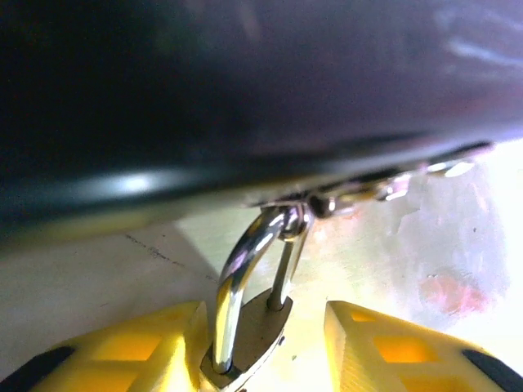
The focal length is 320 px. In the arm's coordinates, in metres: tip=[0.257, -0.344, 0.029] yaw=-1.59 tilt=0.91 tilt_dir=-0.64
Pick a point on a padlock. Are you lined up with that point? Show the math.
Padlock: at (246, 341)
Going straight down, the gripper lands at: (264, 296)
Gap right in the picture ≈ -0.013 m
Gap up in the picture ≈ -0.009 m
Picture right, in the arm's axes = (cos(yaw), sin(yaw)) = (cos(-1.59), sin(-1.59)) = (-0.019, -1.000)
Picture up, in the arm's axes = (-sin(yaw), cos(yaw)) = (1.000, -0.019)
Move = gap right × picture right + gap up × picture up = -0.013 × (-0.019, -1.000) + (-0.009) × (1.000, -0.019) = (-0.009, 0.013) m
Goal = tip + move = (0.257, -0.344) + (-0.009, 0.013) = (0.248, -0.331) m
Length of the move = √((-0.009)² + 0.013²) = 0.016 m
Lined up (within 0.02 m)? 0.016 < 0.02, so yes
